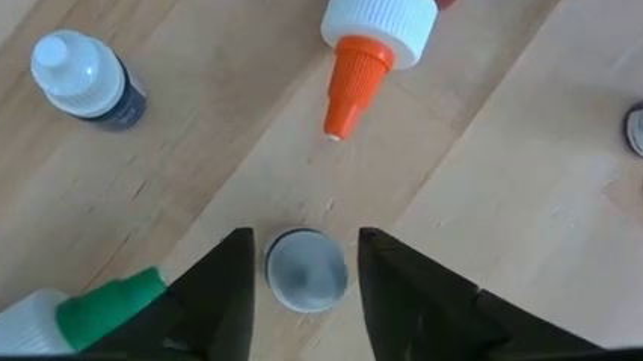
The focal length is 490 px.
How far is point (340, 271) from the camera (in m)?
0.112
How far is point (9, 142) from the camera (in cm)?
13.8
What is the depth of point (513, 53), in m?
0.148
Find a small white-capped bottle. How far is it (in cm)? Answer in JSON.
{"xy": [85, 80], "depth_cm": 10.1}
